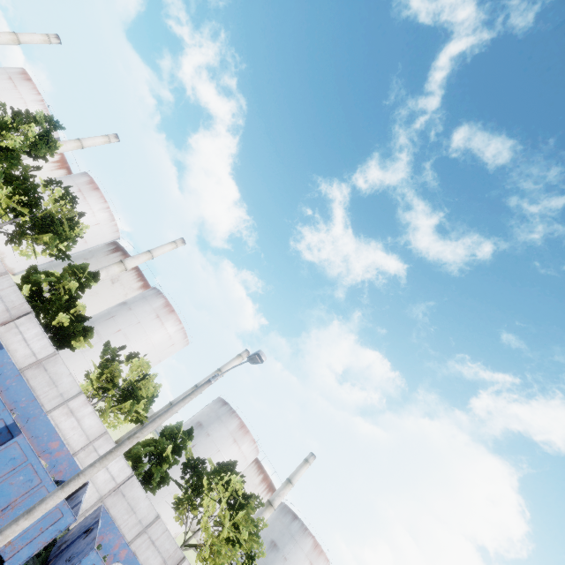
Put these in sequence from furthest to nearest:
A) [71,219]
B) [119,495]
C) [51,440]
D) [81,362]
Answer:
[81,362], [71,219], [119,495], [51,440]

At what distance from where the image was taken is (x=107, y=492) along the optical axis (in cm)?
1678

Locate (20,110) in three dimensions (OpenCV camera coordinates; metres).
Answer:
(-20.15, -13.22, 21.75)

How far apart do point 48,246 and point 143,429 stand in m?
18.9

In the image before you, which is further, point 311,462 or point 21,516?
point 311,462

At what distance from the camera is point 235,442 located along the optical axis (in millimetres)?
48344

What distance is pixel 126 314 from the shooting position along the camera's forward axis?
46.8 metres

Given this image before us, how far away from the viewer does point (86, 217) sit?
1896 inches

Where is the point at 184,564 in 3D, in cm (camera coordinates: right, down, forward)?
(-605, 1750, 1753)

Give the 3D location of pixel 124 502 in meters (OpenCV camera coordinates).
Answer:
(-9.49, 13.19, 16.92)

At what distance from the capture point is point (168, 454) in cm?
2242

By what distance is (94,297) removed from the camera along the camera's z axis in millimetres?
76750

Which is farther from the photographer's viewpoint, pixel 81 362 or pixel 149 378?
pixel 81 362

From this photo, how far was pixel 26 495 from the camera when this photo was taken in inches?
410

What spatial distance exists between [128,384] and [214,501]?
11835mm

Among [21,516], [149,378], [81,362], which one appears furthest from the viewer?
[81,362]

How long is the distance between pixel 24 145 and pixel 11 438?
22.6 metres

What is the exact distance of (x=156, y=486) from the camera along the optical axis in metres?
21.7

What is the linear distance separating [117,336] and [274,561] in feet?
151

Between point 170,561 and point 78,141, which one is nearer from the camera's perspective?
point 170,561

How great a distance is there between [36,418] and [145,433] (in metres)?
8.52

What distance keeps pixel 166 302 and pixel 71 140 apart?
33.3 meters

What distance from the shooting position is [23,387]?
14.3m
